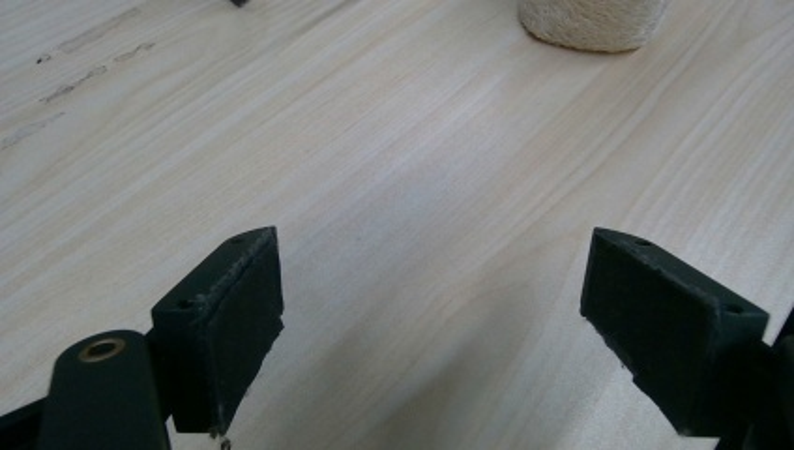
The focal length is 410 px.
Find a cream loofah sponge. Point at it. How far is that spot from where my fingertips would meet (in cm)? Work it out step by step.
Where the fingertips would meet: at (431, 252), depth ≈ 11.4 cm
Cream loofah sponge: at (596, 25), depth ≈ 17.2 cm
Ahead = object depth − fingertip depth = 17.2 − 11.4 = 5.8 cm
Right of the fingertips ≈ 7.5 cm
Down from the fingertips ≈ -9.3 cm
Total distance = √(ahead² + right² + down²) = √(5.8² + 7.5² + (-9.3)²) = 13.3 cm
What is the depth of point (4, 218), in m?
0.149
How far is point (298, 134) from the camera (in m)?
0.167
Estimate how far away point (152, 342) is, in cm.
6.5
